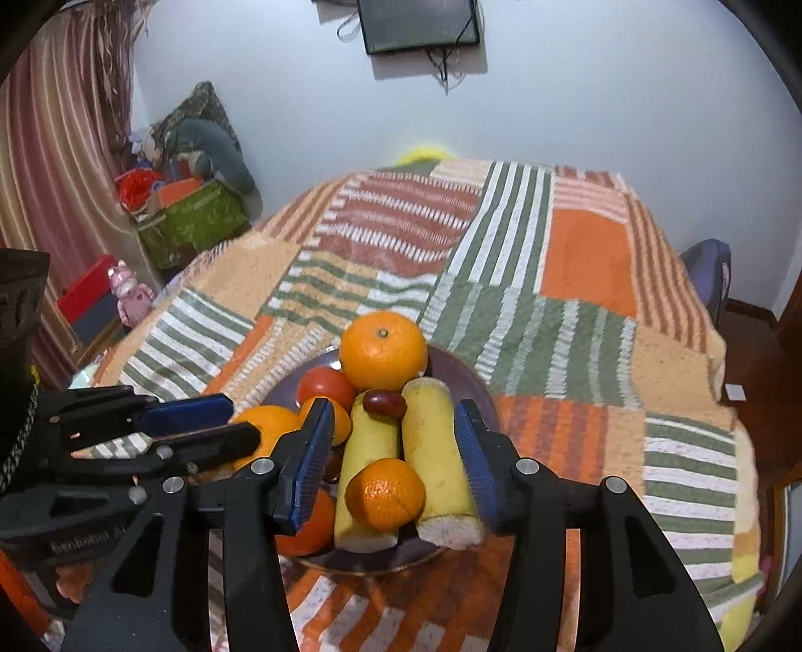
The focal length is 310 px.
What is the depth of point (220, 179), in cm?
118.9
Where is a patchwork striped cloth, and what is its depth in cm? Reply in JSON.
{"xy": [551, 321], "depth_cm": 26.1}
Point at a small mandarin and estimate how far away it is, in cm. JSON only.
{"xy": [385, 494], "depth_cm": 12.2}
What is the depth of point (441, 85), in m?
0.821
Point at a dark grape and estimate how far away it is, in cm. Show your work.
Location: (385, 403)
Edges: (362, 402), (406, 409)
Size in pixels = sqrt((406 - 362)^2 + (409 - 402)^2) = 45 px
Real size: about 2.8 cm
Depth = focal length * real size / size in pixels = 310 * 2.8 / 45 = 19.3 cm
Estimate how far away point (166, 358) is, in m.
0.287
